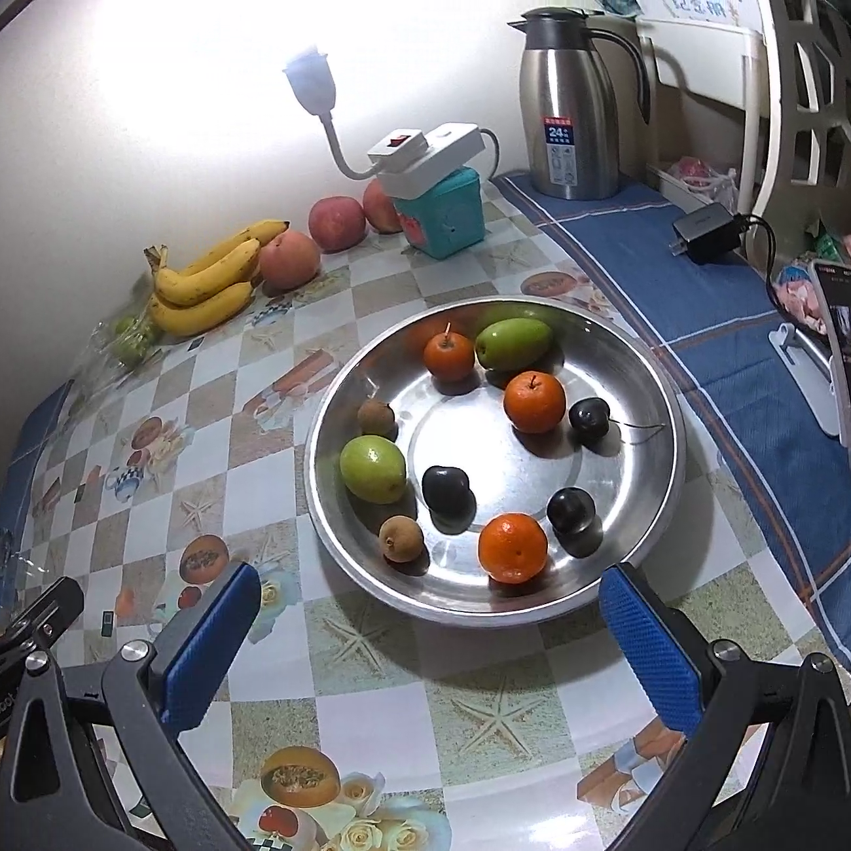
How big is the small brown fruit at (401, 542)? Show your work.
True size ≈ 2.7 cm
Edge pixels: (401, 515), (401, 562)
Apparent size = 562 - 515 = 47 px
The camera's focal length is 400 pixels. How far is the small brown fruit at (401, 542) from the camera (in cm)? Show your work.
Distance from the camera = focal length * true size / apparent size = 400 * 2.7 / 47 = 23.0 cm
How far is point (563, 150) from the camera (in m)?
0.370
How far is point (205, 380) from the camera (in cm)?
38.1
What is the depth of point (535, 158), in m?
0.414
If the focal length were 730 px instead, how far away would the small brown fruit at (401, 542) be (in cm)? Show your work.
Distance from the camera = focal length * true size / apparent size = 730 * 2.7 / 47 = 41.9 cm
